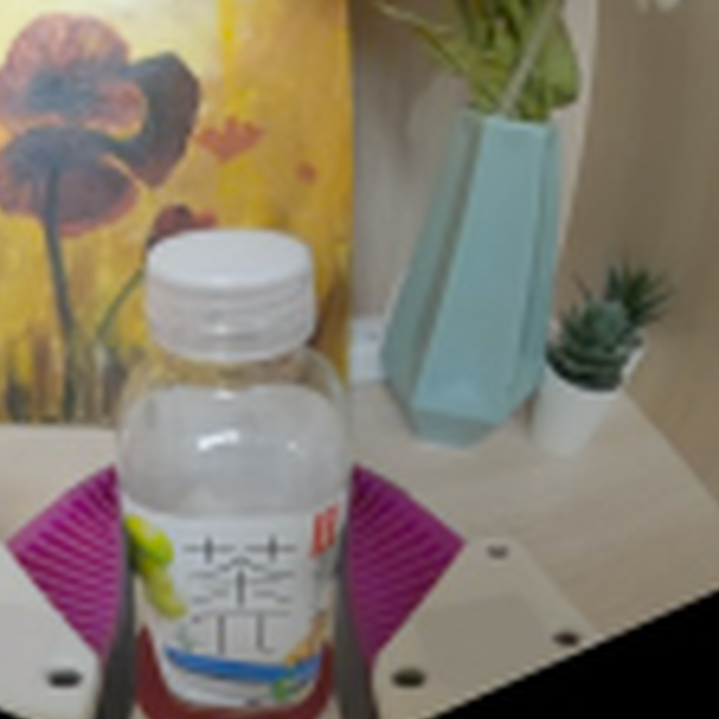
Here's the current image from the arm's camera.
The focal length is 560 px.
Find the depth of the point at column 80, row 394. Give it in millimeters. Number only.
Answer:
309
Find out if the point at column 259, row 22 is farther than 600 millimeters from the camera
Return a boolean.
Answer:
False
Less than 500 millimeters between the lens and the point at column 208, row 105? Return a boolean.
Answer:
True
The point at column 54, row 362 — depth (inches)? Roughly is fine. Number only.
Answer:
12
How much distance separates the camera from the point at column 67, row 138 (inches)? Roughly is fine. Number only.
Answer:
10
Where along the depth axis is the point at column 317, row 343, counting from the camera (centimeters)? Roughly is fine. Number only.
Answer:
34
